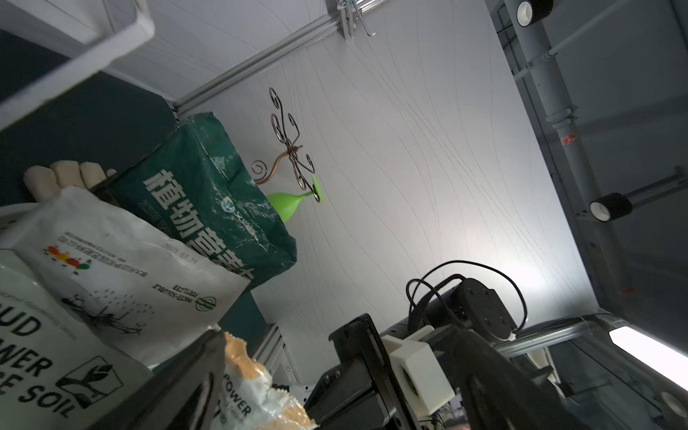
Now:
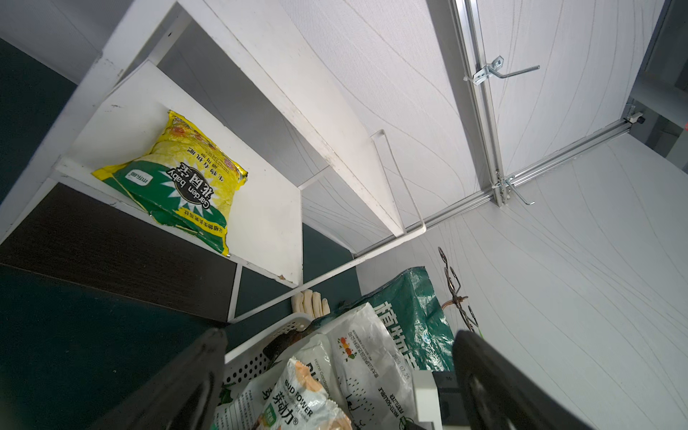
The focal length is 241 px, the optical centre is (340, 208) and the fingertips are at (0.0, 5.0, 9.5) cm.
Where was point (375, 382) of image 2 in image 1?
[145, 282]
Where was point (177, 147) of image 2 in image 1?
out of view
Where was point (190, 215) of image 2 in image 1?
out of view
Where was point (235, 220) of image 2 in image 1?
out of view
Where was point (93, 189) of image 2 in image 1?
out of view
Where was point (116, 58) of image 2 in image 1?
out of view
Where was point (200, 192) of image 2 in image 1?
out of view
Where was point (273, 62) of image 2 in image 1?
out of view
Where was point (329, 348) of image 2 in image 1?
[26, 268]
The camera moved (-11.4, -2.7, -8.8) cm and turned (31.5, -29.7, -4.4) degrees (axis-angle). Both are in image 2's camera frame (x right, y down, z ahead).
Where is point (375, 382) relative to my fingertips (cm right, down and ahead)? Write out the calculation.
In image 1: (145, 282)
Lens distortion: small
With the camera's turn undone = (145, 282) rotated by (-31.5, 29.7, 4.4) degrees = (262, 413)
Parallax in x = 262 - 375 = -113 px
Pixels from centre = 262 - 340 = -78 px
Depth = (focal length * move right - pixels from centre * move ahead) / parallax = (241 * (-11.4) - (-78) * (-8.8)) / (-113) = (-2747.4 - 686.4) / (-113) = -3433.8 / (-113) = 30.4 cm
Right of the camera ~ 4.5 cm
Down from the camera ~ 20.6 cm
From the fingertips = (right, down, depth) - fingertips = (4.5, 20.6, 30.4) - (0.0, 5.0, 9.5) = (4.5, 15.6, 20.9) cm
Would closing now pinch that exact spot? no
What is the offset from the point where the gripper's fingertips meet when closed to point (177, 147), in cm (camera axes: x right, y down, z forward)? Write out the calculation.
In image 1: out of view, so can't triangulate
Estimated depth ~ 23.9 cm
Right of the camera ~ -16.1 cm
Down from the camera ~ -5.7 cm
From the fingertips = (right, down, depth) - fingertips = (-16.1, -5.7, 23.9) - (0.0, 5.0, 9.5) = (-16.1, -10.7, 14.4) cm
Would closing now pinch that exact spot? no
